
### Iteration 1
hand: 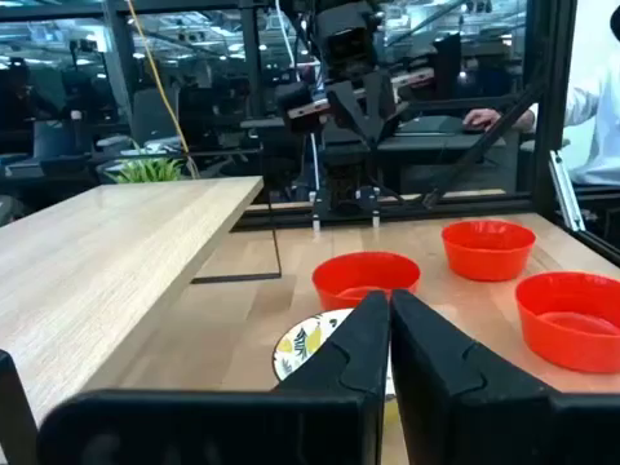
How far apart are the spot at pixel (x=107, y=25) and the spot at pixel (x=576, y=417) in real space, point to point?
3698mm

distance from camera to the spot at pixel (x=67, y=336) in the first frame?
196mm

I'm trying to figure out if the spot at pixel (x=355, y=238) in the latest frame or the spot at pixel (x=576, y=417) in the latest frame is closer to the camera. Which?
The spot at pixel (x=576, y=417) in the latest frame


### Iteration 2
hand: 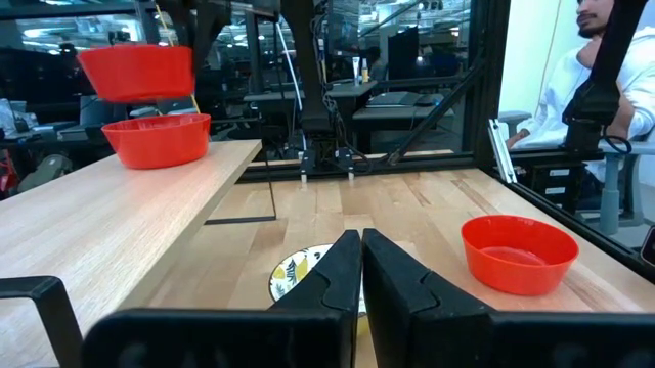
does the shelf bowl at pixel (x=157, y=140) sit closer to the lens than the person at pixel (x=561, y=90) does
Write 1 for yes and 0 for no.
1


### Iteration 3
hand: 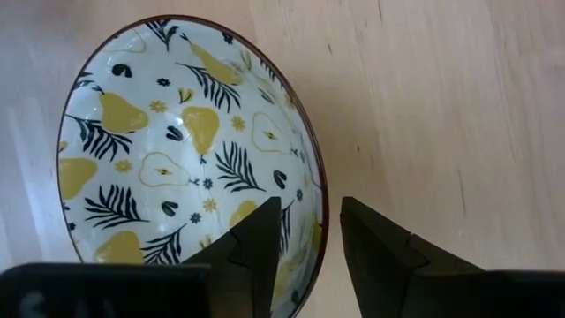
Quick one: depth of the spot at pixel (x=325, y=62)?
129mm

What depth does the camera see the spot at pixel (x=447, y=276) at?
47mm

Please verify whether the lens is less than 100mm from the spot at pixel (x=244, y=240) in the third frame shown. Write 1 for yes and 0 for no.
1


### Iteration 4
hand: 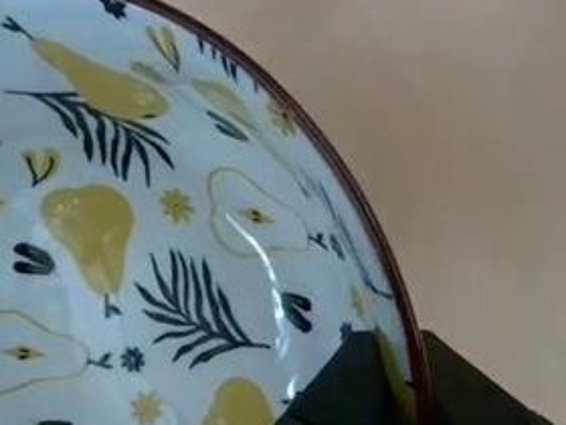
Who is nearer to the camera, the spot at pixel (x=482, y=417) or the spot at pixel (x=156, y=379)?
The spot at pixel (x=482, y=417)

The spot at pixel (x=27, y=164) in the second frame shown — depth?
2333mm

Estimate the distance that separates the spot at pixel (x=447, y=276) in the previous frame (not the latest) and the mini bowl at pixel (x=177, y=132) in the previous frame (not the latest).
132mm

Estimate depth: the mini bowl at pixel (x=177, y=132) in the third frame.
145mm

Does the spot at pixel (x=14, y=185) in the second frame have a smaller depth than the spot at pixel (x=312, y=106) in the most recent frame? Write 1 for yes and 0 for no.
0

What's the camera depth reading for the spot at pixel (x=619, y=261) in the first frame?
524mm

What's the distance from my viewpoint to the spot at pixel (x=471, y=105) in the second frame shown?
774mm

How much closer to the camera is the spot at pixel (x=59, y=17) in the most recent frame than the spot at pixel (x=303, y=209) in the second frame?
510mm

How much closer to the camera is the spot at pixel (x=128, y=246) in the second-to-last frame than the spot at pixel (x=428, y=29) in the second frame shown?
2643mm

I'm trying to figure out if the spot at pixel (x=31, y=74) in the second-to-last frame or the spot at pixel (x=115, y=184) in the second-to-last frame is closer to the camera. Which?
The spot at pixel (x=115, y=184) in the second-to-last frame

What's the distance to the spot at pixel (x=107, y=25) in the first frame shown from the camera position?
3097mm

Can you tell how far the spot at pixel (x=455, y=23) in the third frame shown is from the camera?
108mm

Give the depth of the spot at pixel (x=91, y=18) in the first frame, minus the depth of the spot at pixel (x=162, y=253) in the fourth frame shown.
3017mm

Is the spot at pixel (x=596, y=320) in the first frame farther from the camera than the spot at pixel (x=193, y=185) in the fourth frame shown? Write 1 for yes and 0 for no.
1

